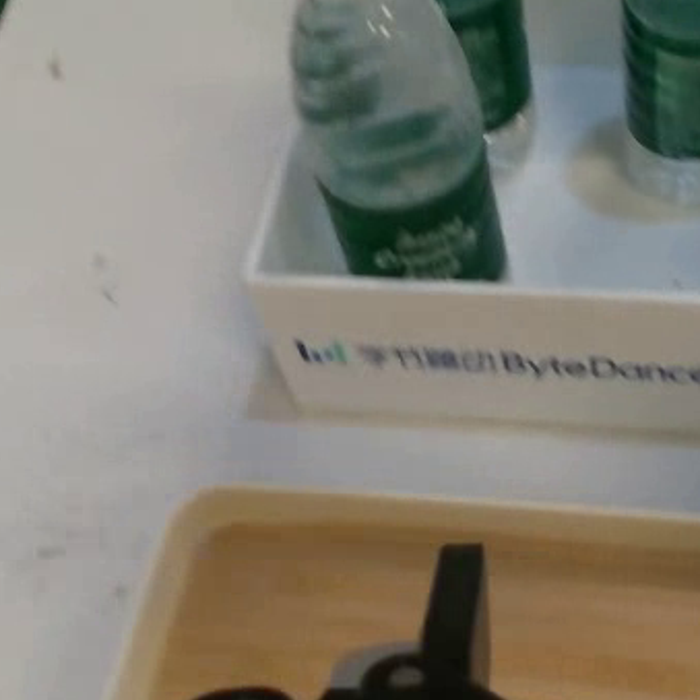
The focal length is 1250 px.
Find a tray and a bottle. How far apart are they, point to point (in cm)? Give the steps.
Tray: at (678, 630), depth: about 41.8 cm
Bottle: at (385, 87), depth: about 37.9 cm
Offset in the image plane: about 19.7 cm
Depth offset = 41.8 - 37.9 = 3.9 cm
Total distance = sqrt(offset in the image plane^2 + depth offset^2) = sqrt(19.7^2 + 3.9^2) = 20.1 cm
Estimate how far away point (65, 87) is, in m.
0.61
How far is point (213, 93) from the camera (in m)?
0.59
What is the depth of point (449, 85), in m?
0.39
